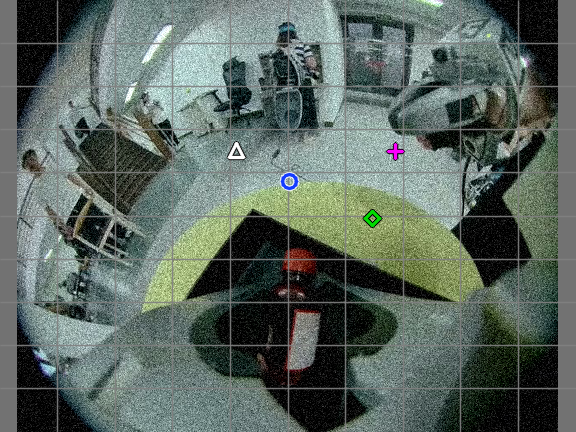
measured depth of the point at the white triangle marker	1.42m
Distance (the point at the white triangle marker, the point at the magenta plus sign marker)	2.01m
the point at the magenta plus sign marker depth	1.23m
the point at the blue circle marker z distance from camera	1.22m
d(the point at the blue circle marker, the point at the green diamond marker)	1.14m
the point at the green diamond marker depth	0.15m
